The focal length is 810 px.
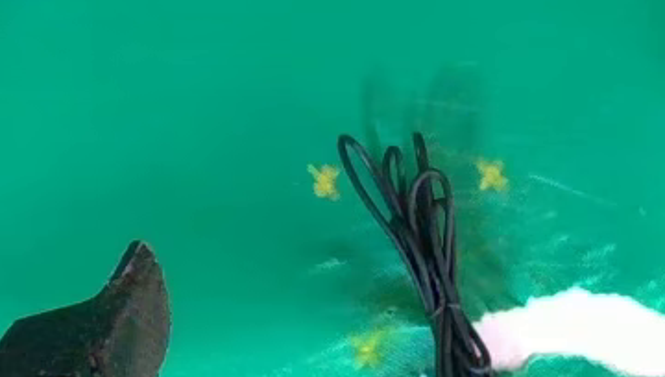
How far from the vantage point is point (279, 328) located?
1.020 ft

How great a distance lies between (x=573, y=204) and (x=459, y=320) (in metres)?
0.075

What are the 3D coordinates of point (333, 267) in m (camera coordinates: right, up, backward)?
(0.001, -0.031, -0.318)

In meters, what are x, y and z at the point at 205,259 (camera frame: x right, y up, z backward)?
(-0.049, -0.028, -0.316)

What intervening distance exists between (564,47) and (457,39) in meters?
0.047

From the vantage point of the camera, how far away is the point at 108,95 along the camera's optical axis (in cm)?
33.0

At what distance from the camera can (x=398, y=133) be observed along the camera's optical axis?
333 millimetres

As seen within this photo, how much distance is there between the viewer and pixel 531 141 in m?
0.335

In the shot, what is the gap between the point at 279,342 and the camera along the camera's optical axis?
1.015 ft

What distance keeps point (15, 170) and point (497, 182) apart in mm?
192

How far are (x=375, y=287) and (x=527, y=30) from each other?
131mm

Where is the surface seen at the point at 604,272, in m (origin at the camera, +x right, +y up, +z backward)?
(0.112, -0.034, -0.323)

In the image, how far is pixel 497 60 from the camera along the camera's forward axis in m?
0.344

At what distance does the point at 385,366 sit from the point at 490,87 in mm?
125

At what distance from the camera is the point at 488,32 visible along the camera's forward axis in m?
0.347

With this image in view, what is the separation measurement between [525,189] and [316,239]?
3.49 inches

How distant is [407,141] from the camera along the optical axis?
1.091 feet

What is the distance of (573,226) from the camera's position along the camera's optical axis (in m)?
0.327
